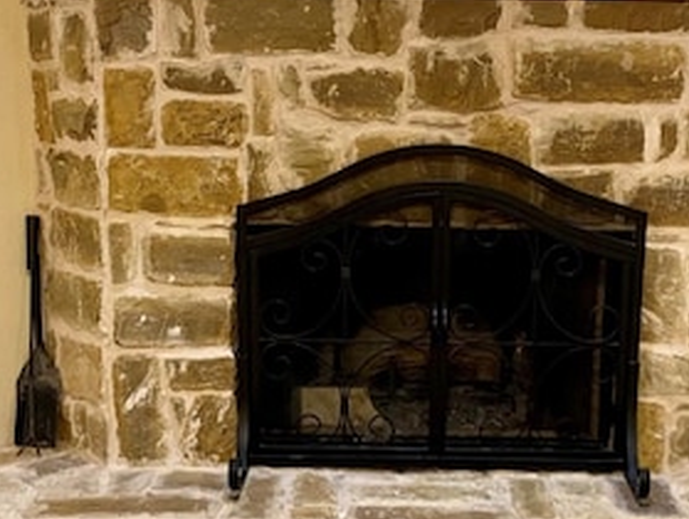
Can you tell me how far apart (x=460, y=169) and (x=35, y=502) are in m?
1.16

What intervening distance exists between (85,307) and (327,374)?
1.89 feet

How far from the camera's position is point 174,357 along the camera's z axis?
8.19 ft

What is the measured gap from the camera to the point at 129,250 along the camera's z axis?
2.46 metres

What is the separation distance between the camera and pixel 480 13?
2364 millimetres

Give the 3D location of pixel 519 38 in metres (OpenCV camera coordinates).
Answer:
(0.38, -0.48, 2.36)

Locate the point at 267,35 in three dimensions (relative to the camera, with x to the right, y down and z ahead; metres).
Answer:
(-0.16, -0.48, 2.39)

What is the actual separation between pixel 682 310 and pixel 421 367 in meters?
0.63

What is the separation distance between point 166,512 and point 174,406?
0.30 m

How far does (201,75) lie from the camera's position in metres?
2.40

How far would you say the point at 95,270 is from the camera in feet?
8.16

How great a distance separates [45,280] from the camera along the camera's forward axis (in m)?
2.65

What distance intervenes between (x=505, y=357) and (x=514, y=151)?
514 millimetres

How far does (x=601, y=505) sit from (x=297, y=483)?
0.66 metres

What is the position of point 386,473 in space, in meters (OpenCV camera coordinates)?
(0.10, 0.48, 2.47)

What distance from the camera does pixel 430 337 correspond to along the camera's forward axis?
2.42 metres

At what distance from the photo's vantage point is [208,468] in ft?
8.22

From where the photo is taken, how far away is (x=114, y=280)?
247 centimetres
